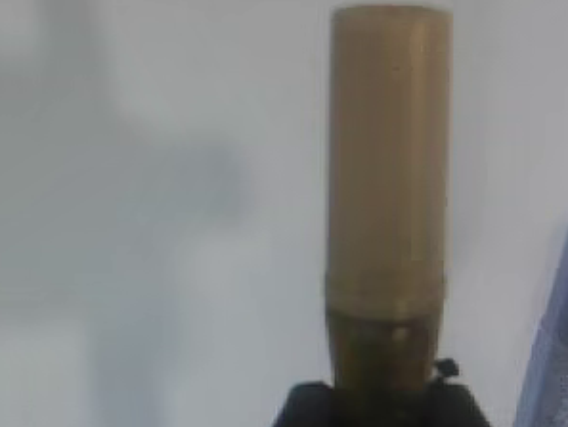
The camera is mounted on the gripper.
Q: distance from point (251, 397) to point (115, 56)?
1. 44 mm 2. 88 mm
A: 2
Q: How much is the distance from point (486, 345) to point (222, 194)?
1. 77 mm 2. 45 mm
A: 1
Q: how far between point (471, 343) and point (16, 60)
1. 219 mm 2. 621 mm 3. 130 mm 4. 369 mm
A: 3
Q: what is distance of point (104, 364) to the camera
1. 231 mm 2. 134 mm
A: 1
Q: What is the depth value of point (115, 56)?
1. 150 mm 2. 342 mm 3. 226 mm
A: 3
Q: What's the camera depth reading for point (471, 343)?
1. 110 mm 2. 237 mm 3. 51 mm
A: 2
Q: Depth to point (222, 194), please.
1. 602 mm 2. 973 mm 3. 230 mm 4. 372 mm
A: 3
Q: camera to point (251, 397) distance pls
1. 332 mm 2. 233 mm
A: 2
